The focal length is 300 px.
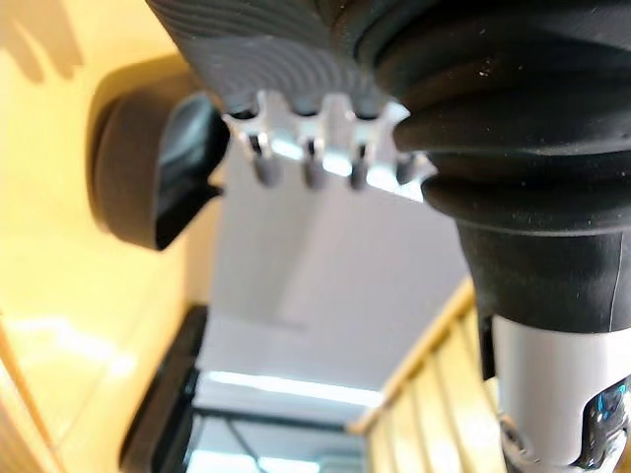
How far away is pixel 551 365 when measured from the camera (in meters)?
0.065

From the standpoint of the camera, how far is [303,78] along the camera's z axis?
0.295 ft

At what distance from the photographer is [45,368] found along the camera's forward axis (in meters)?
0.205

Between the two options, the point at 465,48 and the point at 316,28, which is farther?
the point at 316,28

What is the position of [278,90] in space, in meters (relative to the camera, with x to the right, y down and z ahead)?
(-0.014, -0.050, 0.096)

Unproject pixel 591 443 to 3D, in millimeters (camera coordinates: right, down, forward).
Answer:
(58, 43, 63)

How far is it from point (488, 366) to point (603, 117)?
61 millimetres

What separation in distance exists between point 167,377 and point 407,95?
0.567 m

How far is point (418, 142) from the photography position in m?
0.068

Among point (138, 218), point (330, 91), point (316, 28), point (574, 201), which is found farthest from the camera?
point (138, 218)

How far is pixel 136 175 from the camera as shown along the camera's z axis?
0.214 meters

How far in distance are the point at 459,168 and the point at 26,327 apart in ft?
0.793

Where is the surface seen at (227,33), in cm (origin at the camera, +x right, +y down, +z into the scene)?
(-2.3, -5.2, 7.3)

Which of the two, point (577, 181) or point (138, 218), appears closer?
point (577, 181)

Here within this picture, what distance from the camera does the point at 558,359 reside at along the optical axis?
64 millimetres

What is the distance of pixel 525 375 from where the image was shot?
69 mm

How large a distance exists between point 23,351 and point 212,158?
30.0 centimetres

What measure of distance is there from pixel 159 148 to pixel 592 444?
0.257 m

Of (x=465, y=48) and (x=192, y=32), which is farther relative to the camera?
(x=192, y=32)

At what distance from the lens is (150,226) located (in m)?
0.236

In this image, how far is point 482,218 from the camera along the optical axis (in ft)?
0.202

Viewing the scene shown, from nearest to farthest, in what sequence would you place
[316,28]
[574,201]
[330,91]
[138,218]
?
[574,201] < [316,28] < [330,91] < [138,218]

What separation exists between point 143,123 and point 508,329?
0.807 ft
